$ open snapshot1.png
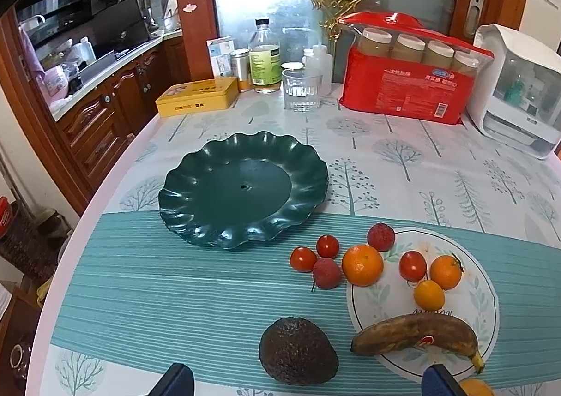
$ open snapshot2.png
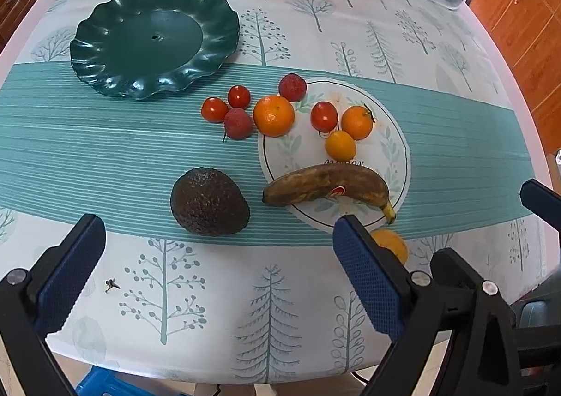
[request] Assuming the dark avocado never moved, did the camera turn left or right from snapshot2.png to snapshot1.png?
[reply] Left.
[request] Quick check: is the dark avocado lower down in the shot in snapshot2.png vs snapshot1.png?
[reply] No.
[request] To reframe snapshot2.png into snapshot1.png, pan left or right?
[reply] Left.
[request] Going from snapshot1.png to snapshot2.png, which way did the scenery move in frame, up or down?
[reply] Up.
